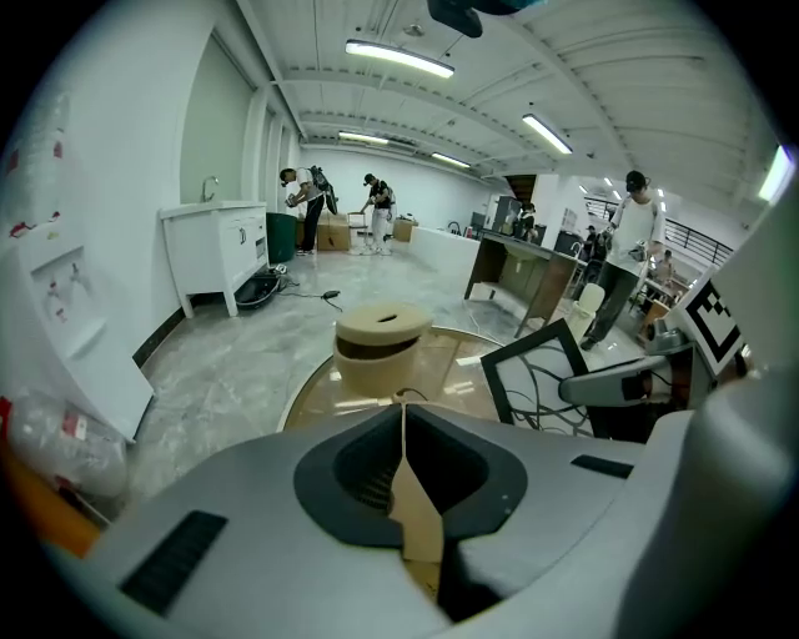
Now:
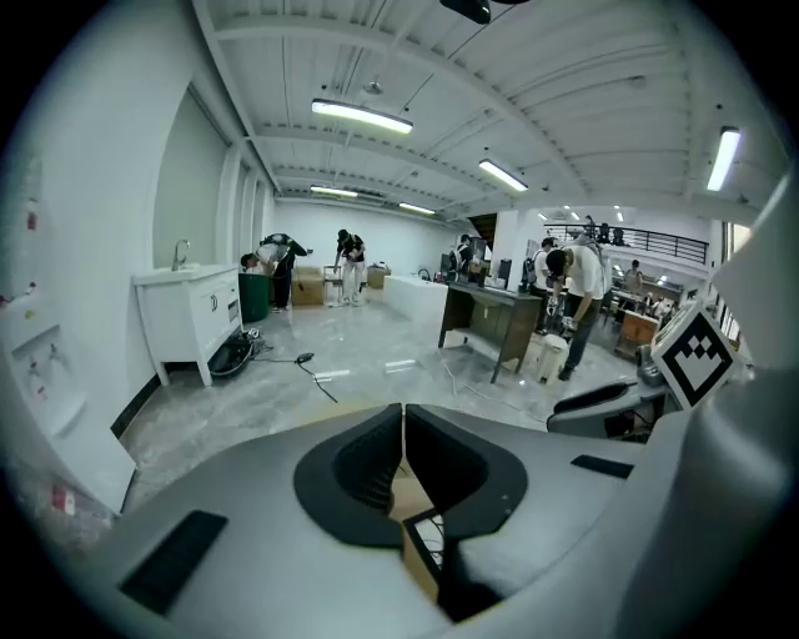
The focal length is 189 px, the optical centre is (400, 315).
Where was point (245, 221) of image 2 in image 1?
[270, 165]
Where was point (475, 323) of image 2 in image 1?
[504, 278]
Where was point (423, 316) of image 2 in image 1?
[450, 270]
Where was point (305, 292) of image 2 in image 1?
[330, 238]
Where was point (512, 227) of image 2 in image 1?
[551, 192]
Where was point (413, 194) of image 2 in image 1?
[448, 144]
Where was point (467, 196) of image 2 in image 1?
[506, 152]
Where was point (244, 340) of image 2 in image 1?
[270, 275]
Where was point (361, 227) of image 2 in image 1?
[390, 176]
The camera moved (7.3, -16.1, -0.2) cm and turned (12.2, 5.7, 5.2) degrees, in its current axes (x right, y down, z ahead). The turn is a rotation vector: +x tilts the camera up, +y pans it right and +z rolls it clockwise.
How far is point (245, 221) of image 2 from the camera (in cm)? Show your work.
Same point in image 1: (270, 165)
Lens distortion: too large to triangulate
Depth by eye ~ 279.7 cm
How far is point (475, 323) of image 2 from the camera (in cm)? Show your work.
Same point in image 1: (504, 278)
Lens distortion: too large to triangulate
Depth by eye ~ 222.3 cm
